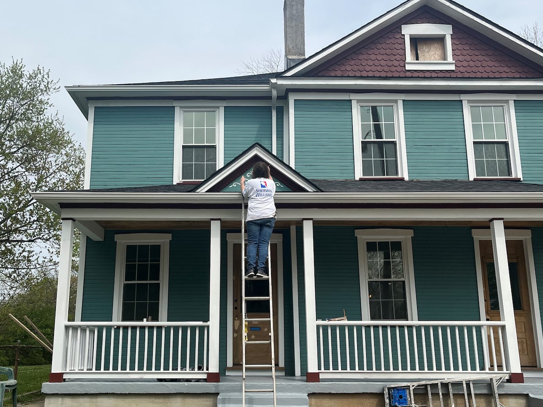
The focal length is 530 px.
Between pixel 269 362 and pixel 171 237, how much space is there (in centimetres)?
284

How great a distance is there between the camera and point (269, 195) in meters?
7.25

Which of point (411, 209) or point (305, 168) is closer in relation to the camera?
point (411, 209)

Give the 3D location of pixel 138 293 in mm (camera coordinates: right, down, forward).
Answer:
(-2421, 1640, 9442)

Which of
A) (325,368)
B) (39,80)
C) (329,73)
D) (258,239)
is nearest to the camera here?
(258,239)

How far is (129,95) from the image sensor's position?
10.4 metres

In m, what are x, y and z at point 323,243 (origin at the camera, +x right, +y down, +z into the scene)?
(0.93, 0.73, 9.57)

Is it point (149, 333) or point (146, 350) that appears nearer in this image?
point (146, 350)

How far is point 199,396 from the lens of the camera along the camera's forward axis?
723 cm

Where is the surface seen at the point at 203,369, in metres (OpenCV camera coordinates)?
(-1.00, 2.44, 7.63)

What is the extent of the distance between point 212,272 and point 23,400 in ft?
14.4

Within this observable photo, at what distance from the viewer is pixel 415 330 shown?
29.5ft

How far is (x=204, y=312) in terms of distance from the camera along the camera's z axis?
9271 mm

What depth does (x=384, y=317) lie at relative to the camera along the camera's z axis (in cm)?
935

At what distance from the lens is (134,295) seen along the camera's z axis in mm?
9436

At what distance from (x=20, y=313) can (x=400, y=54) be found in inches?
756

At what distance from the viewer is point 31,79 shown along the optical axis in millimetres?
21230

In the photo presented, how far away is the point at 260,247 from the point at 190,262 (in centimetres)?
272

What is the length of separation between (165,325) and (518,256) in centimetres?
654

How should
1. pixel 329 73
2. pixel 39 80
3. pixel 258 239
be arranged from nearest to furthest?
pixel 258 239, pixel 329 73, pixel 39 80

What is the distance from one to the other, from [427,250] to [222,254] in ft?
12.1

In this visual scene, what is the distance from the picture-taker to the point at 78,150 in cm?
2249

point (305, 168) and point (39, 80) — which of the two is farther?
point (39, 80)
